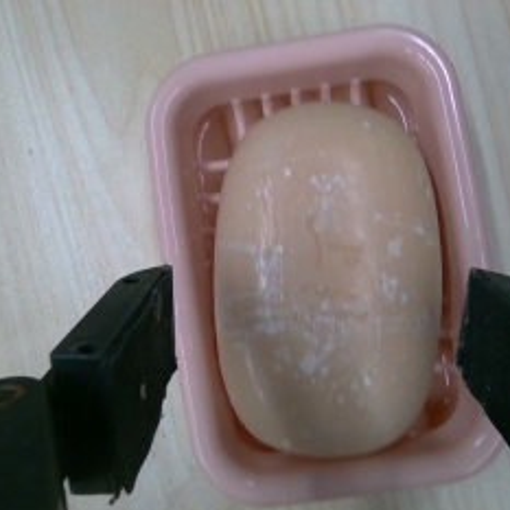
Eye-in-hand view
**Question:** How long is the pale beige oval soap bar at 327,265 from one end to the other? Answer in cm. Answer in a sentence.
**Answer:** From one end to the other, the pale beige oval soap bar at 327,265 is roughly 8.9 cm.

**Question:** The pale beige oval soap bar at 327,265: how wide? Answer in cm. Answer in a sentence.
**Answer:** To fit around the pale beige oval soap bar at 327,265, the fingers should spread 5.6 cm.

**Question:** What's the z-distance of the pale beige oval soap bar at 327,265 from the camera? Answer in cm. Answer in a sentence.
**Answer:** The depth of the pale beige oval soap bar at 327,265 is 11.3 cm.

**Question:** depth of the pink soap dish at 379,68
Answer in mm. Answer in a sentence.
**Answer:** In camera coordinates, the pink soap dish at 379,68 has a depth of 130 mm.

